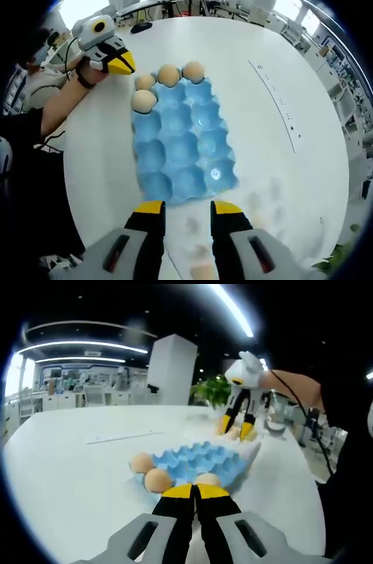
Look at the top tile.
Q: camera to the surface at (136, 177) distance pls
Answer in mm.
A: ~195 mm
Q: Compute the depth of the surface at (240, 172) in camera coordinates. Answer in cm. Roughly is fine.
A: ~20 cm
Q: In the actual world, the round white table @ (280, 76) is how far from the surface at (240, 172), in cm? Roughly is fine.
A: ~35 cm
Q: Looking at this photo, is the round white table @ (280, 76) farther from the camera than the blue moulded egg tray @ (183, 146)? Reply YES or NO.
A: YES
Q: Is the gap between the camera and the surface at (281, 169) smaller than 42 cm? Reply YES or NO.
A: YES
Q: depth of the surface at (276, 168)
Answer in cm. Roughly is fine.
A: ~20 cm
